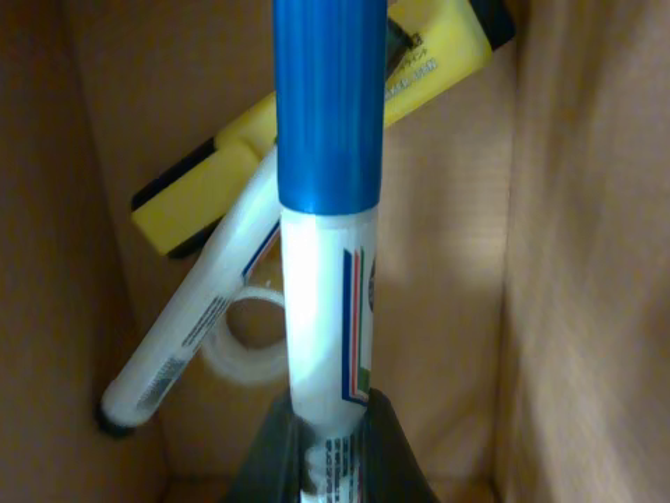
<question>Could you figure out which of point (503, 344) and the blue-capped marker at (330, 140) is farther away?</question>
<answer>Point (503, 344) is the farther one.</answer>
<question>How far does the white marker at (197, 320) lie from the point of view of this shot?</question>
<answer>That's 12.7cm.</answer>
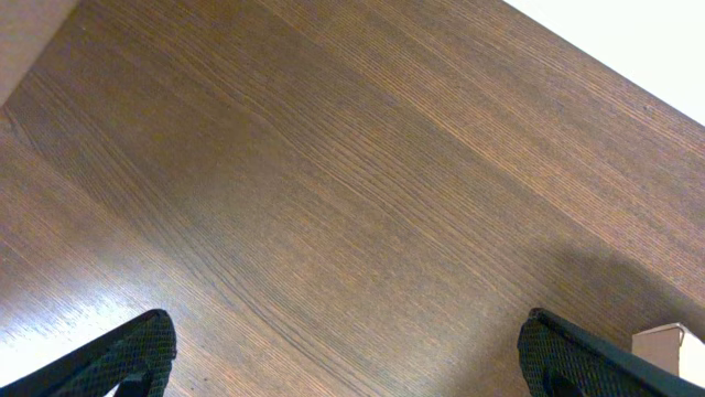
<question>How far does point (126, 244) lie from the point of view of this shot?</question>
<answer>That's 38.1cm.</answer>
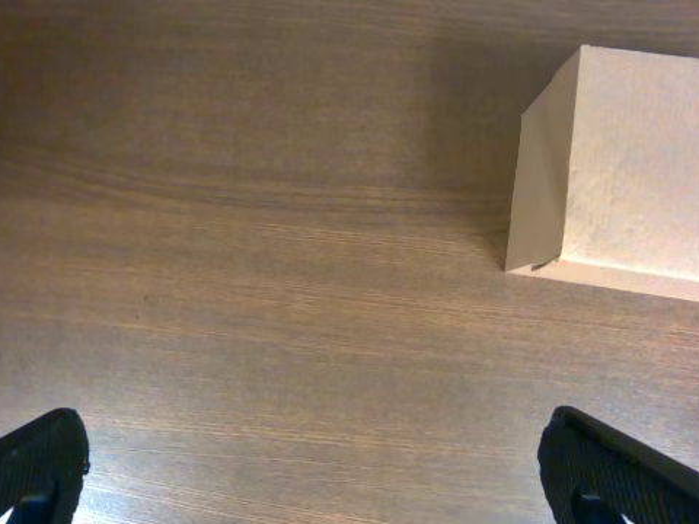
<question>How far does the container at (670, 166) lie from the point of view of this shot?</question>
<answer>That's 28.6cm.</answer>
